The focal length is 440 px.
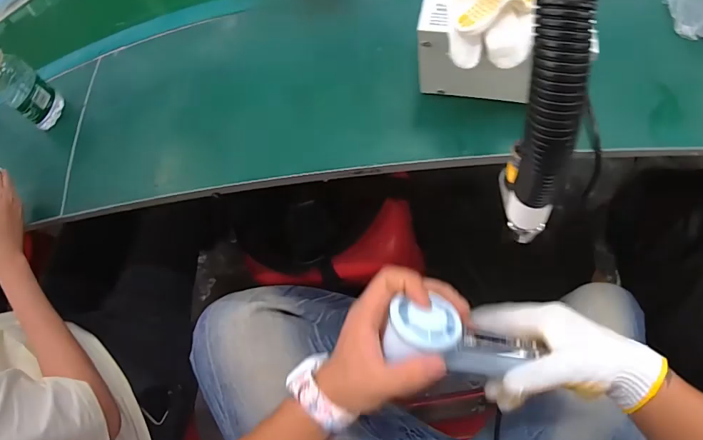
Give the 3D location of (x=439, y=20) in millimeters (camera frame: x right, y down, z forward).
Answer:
(66, -172, 346)

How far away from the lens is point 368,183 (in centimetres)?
64.9

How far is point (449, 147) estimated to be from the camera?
43.2 cm

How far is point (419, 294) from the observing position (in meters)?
0.329

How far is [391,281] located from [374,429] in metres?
0.240

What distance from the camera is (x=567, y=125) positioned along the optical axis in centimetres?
18.2

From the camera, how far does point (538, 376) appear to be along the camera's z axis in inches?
12.57

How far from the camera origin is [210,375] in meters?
0.459

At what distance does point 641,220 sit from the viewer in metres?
0.791

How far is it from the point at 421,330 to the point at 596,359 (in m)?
0.154

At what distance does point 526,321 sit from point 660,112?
28.1 cm

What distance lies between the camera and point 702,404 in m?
0.267

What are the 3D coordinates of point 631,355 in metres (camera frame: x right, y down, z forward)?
(0.237, 0.119, 0.310)

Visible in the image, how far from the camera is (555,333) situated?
1.117 ft

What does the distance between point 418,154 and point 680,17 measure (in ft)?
1.324

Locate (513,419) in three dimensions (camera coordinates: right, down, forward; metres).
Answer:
(0.184, 0.242, 0.463)
